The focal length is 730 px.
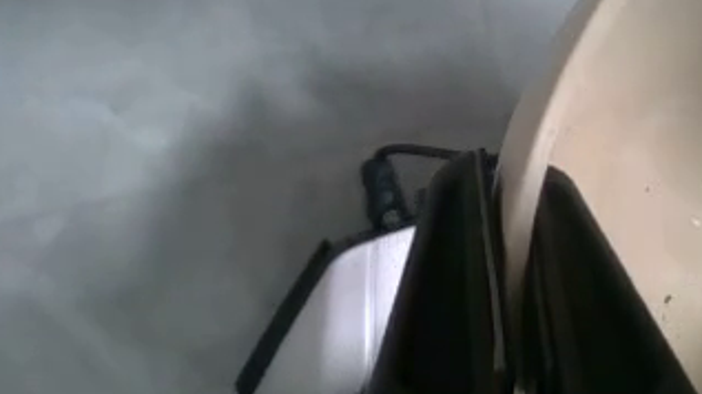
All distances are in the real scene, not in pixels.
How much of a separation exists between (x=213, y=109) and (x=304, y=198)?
11.4cm

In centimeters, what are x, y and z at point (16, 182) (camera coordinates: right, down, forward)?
(-28.8, -1.2, 67.6)

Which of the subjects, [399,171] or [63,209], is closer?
[399,171]

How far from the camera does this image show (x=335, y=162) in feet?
2.284

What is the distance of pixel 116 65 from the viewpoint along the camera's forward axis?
0.677m

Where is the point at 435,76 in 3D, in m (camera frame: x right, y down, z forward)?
(0.083, -0.117, 0.700)

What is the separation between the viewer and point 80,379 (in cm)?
69.0

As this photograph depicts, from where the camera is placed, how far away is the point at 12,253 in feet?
2.228

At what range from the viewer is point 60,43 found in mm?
673

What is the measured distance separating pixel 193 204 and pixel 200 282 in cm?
7.2

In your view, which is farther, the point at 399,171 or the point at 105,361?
the point at 105,361

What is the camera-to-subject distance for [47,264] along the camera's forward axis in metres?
0.682

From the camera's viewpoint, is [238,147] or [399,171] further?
[238,147]

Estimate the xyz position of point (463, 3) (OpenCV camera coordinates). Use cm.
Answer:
(11.1, -18.8, 70.0)

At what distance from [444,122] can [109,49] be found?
0.308 metres

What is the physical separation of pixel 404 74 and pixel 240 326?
0.284 metres

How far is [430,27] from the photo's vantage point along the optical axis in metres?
0.698

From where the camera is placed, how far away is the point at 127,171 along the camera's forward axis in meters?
0.682

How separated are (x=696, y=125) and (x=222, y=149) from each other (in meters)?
0.561

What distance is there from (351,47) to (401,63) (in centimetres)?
5.0

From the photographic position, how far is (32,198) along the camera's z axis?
0.678 metres
